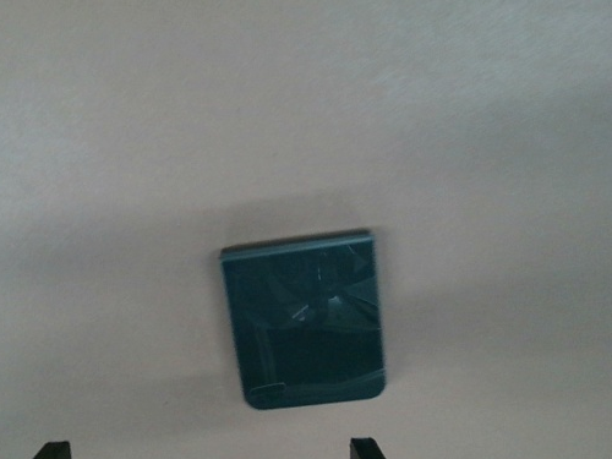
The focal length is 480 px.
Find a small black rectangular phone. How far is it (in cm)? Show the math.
Location: (306, 320)
Endpoints: (296, 239), (313, 404)
Size in the image = sqrt((313 - 296)^2 + (404 - 239)^2) = 166 px
Actual size ≈ 8.3 cm
Distance from the camera = focal length * actual size / size in the image = 480 * 8.3 / 166 = 24.0 cm
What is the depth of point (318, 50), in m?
0.205
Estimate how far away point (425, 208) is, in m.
0.220
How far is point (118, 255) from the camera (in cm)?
23.6
